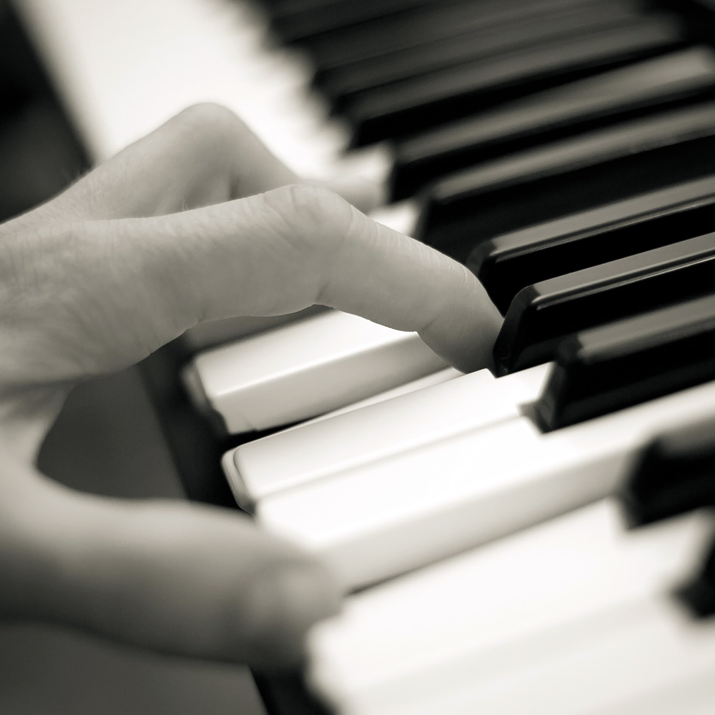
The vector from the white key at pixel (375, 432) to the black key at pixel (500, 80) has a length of 106 mm.
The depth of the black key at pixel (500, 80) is 258 mm.
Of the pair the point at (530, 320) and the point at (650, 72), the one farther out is the point at (650, 72).
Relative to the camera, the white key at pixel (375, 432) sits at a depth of 188 mm.
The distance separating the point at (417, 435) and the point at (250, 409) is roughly 34 mm.
